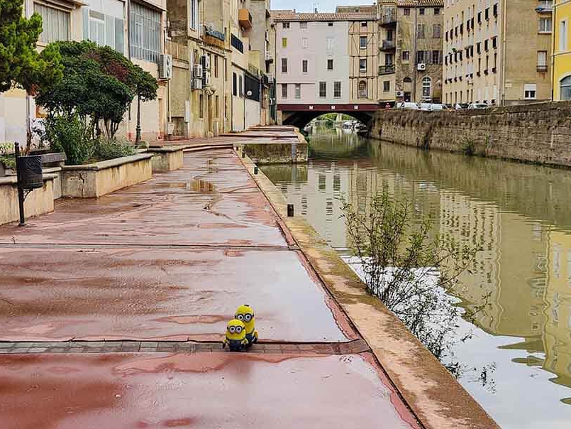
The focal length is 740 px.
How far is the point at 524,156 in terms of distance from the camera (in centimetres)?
3317

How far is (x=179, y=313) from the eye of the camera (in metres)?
5.73

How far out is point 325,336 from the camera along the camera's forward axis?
17.1 feet

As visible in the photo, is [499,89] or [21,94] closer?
[21,94]

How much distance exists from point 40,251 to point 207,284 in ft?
8.10

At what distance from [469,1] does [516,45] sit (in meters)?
12.8

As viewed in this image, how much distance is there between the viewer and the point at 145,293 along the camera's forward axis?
6342 mm

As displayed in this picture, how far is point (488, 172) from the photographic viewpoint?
29628 mm

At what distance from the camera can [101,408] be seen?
153 inches

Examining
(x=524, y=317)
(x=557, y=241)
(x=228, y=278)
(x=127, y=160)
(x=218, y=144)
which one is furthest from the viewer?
(x=218, y=144)

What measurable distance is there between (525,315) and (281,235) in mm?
3148

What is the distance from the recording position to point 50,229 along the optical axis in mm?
9838

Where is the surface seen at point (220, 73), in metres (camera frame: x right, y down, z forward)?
(-4.25, -9.26, 48.32)

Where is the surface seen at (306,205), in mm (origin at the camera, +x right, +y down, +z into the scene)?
(525, -244, 19424)

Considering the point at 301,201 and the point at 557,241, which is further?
the point at 301,201

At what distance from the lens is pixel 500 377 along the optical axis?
6.63 meters

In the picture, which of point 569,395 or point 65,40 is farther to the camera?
point 65,40

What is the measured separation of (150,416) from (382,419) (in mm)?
1169

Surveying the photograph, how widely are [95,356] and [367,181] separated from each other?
23804 mm

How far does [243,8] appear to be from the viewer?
59.0m

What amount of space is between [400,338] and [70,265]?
12.3 ft

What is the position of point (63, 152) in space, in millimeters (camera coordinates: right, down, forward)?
(-4200, -1177, 13888)

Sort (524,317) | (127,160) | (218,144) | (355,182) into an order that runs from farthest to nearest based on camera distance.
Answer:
(218,144)
(355,182)
(127,160)
(524,317)
